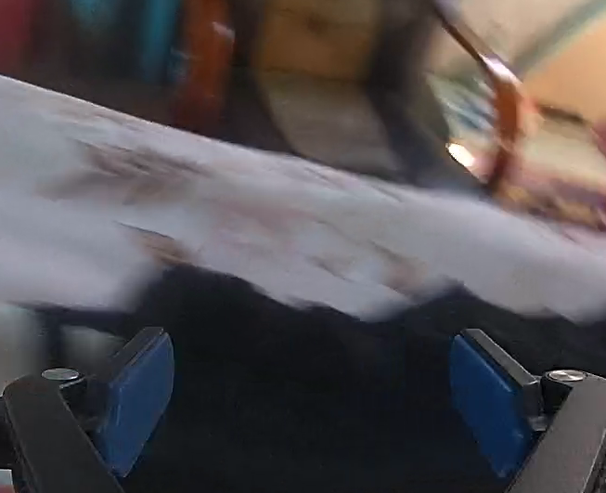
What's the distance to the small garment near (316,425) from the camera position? 20.5 cm
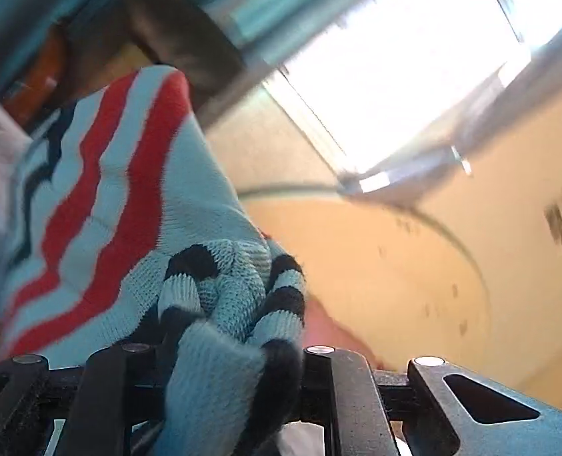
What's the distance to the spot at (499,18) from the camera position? 174.1 cm
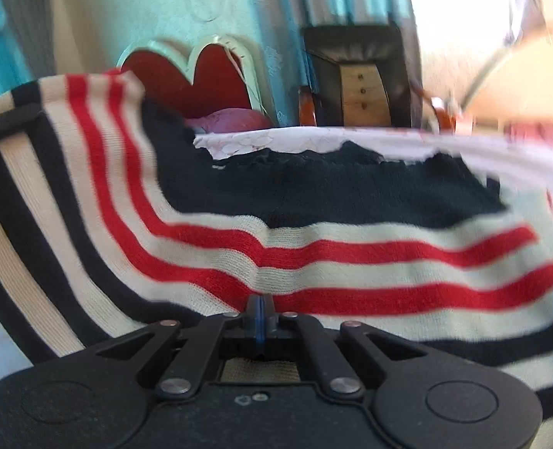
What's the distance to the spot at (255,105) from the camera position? 162.0 cm
